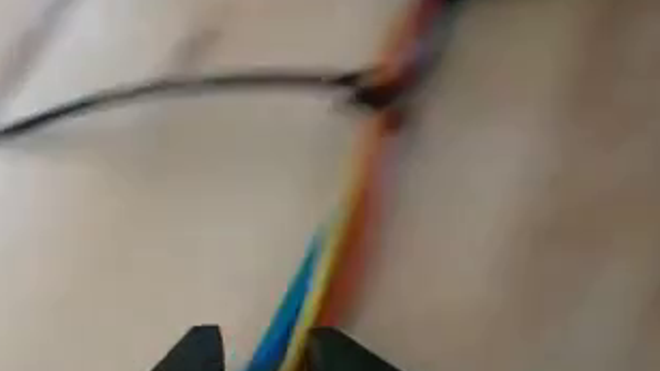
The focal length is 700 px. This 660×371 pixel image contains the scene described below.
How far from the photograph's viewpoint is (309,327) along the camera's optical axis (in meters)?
0.097

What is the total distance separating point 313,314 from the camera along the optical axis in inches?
3.89

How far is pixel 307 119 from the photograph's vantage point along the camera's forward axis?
119 millimetres

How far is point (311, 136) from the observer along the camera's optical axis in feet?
0.383

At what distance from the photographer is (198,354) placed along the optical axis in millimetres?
88

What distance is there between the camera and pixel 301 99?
0.122m

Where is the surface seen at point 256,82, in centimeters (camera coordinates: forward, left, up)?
(12.8, 1.4, 1.9)

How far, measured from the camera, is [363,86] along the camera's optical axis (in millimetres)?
119

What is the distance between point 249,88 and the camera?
5.01 inches

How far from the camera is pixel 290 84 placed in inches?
4.91
